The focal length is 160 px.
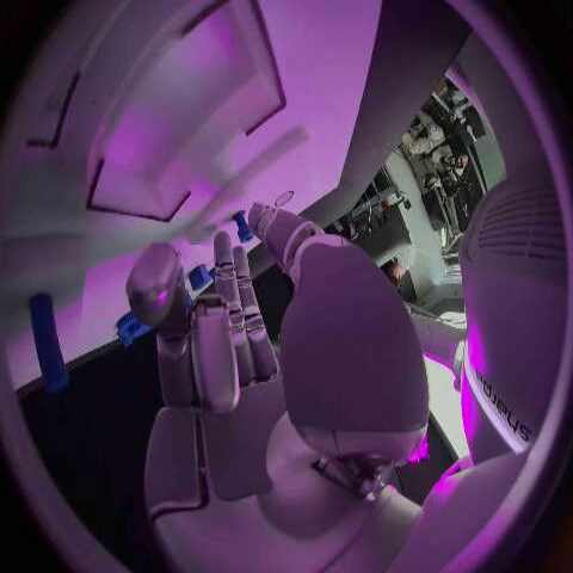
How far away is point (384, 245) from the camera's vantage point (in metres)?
1.279

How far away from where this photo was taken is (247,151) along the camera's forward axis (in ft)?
0.260

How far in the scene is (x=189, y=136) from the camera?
38mm

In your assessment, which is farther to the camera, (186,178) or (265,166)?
(265,166)

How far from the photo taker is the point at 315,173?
15.3 cm

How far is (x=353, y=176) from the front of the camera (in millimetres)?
239

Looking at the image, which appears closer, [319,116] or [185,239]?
[319,116]

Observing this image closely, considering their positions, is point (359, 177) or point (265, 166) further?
point (359, 177)

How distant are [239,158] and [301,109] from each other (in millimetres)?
43

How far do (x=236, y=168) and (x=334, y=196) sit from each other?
0.255 m

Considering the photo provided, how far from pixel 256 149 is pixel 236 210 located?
0.049 m

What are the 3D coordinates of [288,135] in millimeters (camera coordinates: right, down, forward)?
(3, -76, 85)

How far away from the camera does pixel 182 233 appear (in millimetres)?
107

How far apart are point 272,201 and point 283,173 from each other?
3.0 cm

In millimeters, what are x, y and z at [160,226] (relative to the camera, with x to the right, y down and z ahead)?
(-79, -31, 84)

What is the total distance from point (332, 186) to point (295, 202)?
0.076m

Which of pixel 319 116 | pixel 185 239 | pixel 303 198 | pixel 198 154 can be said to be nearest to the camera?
pixel 198 154

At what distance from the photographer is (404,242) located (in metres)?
1.186

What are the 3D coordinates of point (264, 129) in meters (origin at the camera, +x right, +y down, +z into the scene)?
(-0.010, -0.068, 0.071)

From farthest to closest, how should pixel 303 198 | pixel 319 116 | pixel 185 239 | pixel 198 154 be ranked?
pixel 303 198
pixel 185 239
pixel 319 116
pixel 198 154

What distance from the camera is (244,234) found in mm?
125

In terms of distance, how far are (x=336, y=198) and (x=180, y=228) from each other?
302mm

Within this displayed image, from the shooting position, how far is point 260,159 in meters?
0.090
